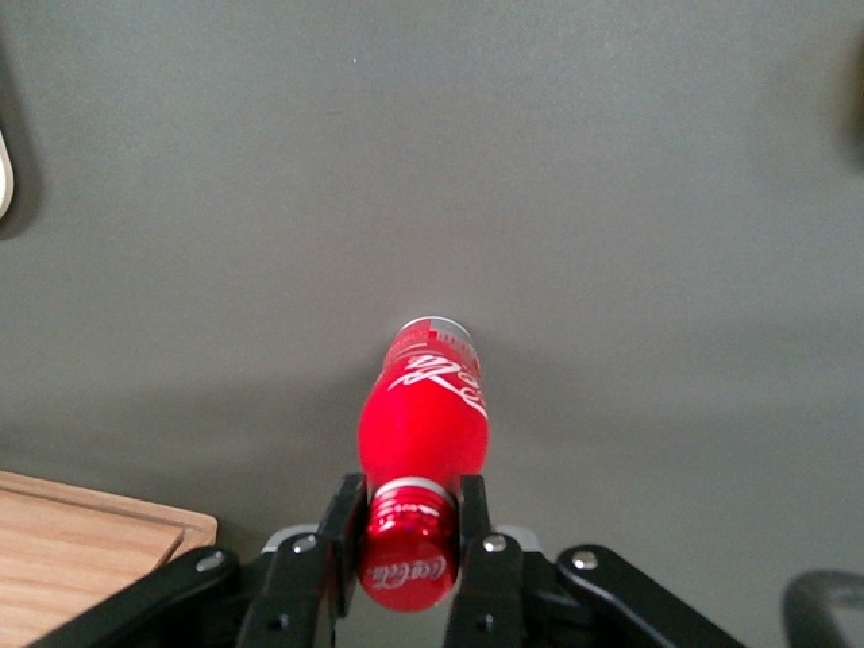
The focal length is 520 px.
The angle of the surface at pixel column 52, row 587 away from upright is 1 deg.
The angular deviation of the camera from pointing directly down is 11 deg.
